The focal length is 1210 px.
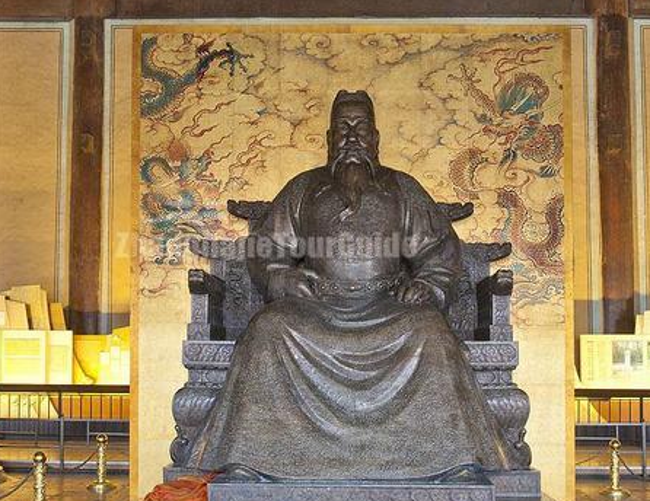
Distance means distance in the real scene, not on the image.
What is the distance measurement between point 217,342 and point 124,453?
417 cm

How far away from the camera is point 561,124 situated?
681 centimetres

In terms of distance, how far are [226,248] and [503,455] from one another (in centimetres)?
173

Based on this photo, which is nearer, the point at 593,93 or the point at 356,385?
the point at 356,385

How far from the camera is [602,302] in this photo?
11.6 meters

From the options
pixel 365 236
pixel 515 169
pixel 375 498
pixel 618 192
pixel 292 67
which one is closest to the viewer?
pixel 375 498

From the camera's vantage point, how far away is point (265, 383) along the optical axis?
15.3ft

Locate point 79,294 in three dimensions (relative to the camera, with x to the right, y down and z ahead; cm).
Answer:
(-234, 42, 1143)

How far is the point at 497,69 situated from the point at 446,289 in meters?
2.58

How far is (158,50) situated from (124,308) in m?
4.75

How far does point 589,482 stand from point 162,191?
11.4 feet

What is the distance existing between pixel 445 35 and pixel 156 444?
145 inches

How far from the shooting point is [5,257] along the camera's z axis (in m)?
11.8

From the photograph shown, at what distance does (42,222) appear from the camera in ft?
38.8

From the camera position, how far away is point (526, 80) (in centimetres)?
750

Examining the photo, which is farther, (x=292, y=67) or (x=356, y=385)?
(x=292, y=67)

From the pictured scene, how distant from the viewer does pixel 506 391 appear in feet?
16.6

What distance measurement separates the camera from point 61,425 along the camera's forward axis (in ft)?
27.1

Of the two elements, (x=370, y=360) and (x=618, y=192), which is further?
(x=618, y=192)

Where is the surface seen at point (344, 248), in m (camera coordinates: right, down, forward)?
(0.09, -0.01, 5.36)

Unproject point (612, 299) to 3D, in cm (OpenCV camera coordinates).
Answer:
(271, 46, 1154)

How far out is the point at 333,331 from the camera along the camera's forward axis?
470 cm

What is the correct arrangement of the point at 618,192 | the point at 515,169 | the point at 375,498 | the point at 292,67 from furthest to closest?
the point at 618,192, the point at 292,67, the point at 515,169, the point at 375,498
